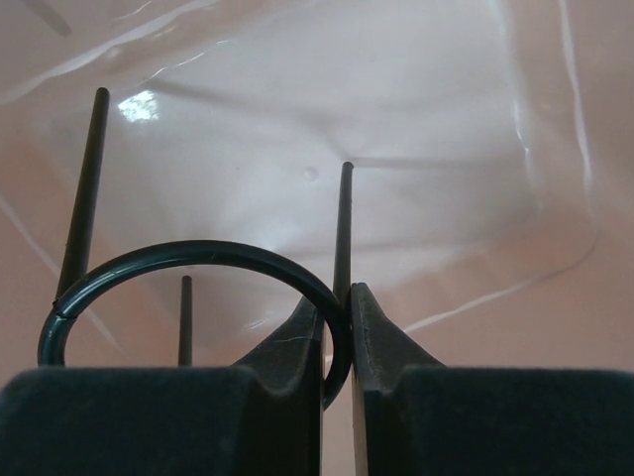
Operator: depth of pixel (x=58, y=338)
Give it in mm. No need to be exact. Reply in plain English.
Robot: 105 mm from the camera.
Operator: From where this photo was taken, how far away is pixel (x=158, y=54) (mm)? No need to be exact. Reply in plain English.
Robot: It's 215 mm away.
Operator: Let me know the depth of pixel (x=131, y=140). Give it in mm. No need to be exact. Reply in plain English.
Robot: Somewhere near 229 mm.
Operator: Which of pixel (x=203, y=198) and pixel (x=179, y=307) is at the front, depth-wise? Reply in plain English.
Robot: Should be pixel (x=203, y=198).
Operator: Camera-to-pixel (x=265, y=212) range (mm)? No need to be exact. Reply in plain English.
Robot: Somewhere near 247 mm.
Operator: How far off is pixel (x=274, y=65) from whoever took this picture (mm)? No need to be exact. Reply in plain English.
Robot: That's 215 mm.
